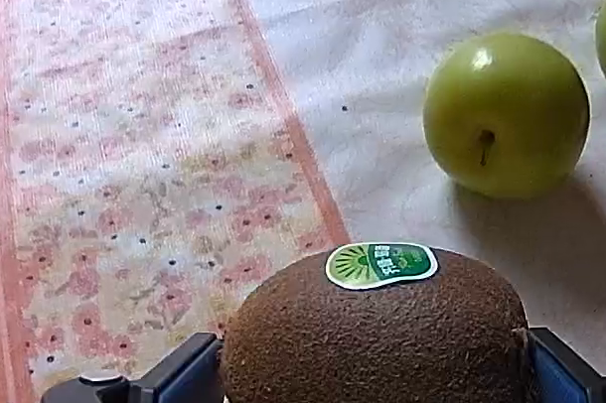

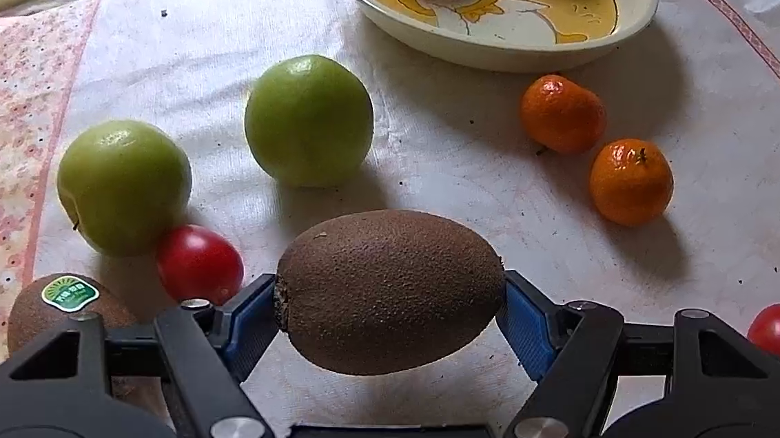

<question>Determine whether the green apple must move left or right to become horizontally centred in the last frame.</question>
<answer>right</answer>
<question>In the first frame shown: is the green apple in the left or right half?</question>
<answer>right</answer>
